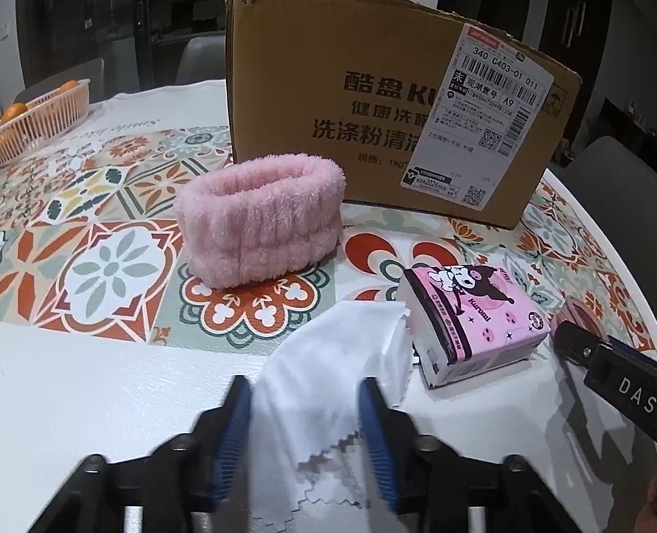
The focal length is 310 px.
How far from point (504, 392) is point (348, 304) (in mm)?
93

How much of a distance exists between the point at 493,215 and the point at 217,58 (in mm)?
615

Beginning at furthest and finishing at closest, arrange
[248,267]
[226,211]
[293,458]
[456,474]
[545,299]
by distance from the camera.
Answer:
1. [545,299]
2. [248,267]
3. [226,211]
4. [293,458]
5. [456,474]

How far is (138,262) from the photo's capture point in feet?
0.527

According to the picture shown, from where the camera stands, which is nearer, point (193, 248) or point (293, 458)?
point (293, 458)

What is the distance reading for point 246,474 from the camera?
9.3 centimetres

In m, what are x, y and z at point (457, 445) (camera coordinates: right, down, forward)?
(0.058, 0.075, 0.110)

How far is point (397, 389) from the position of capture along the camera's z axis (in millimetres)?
122

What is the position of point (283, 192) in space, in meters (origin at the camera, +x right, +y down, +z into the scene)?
(-0.020, -0.034, 0.137)

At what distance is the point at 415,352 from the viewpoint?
137 mm

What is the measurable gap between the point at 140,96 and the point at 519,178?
2.099 ft

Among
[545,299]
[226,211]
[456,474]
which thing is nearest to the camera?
[456,474]

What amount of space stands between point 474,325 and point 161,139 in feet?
1.131

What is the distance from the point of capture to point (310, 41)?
138 millimetres

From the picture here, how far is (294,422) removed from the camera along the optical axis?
0.105 meters

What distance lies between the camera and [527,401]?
0.128 m

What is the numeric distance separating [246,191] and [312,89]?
75 mm

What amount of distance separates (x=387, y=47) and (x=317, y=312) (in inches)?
5.94

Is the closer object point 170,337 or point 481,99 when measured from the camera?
point 170,337

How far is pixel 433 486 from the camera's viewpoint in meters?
0.056

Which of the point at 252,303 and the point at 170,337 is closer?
the point at 170,337

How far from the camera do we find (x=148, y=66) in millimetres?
1123

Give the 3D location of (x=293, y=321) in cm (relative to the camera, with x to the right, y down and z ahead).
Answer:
(-1.7, 2.6, 14.5)
